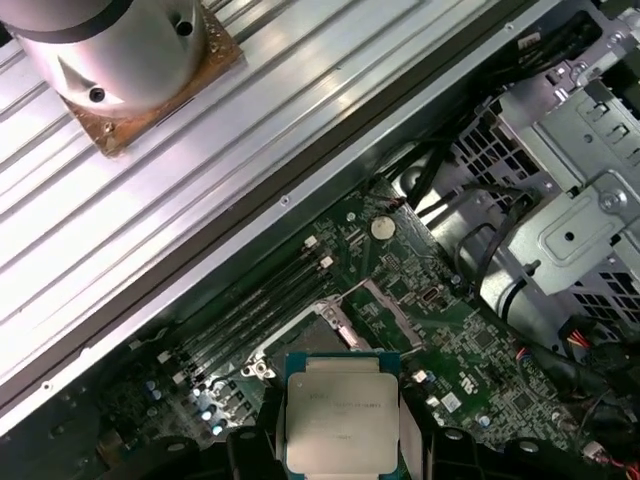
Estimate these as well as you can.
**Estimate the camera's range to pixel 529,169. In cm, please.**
I'd estimate 26.8 cm.

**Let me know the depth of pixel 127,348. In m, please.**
Around 0.272 m.

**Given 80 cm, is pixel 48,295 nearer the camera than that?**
Yes.

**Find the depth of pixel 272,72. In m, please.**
It's about 0.366 m away.

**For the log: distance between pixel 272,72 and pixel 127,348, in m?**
Just about 0.266 m.

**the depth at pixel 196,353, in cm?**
It's 32.3 cm away.

